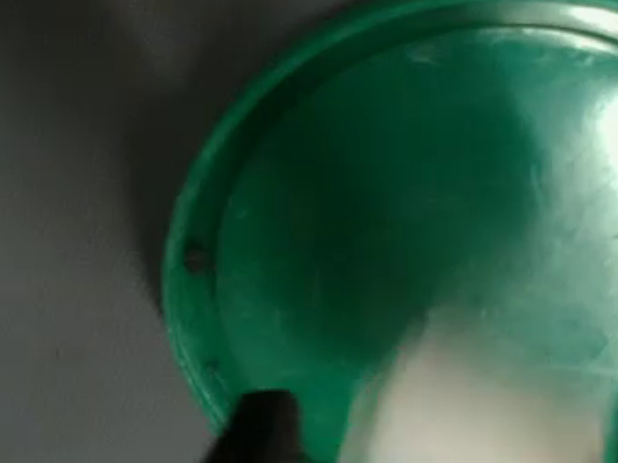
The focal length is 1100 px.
Tell me how far it is between point (259, 259) and point (230, 325). Report lengths in mm.
Answer:
11 mm
What's the distance from my viewpoint to point (48, 310)?
Options: 326 mm | 156 mm
Answer:
156 mm
If I'm looking through this camera, how far away is point (259, 259)?
Options: 147 mm | 218 mm
Answer:
147 mm
What depth would a depth sensor at the camera report for point (358, 0)?
Options: 76 mm | 378 mm | 130 mm | 221 mm
Answer:
130 mm
How far is point (236, 334) from where the picture was taken?
Options: 96 mm | 244 mm | 153 mm | 60 mm
Answer:
153 mm
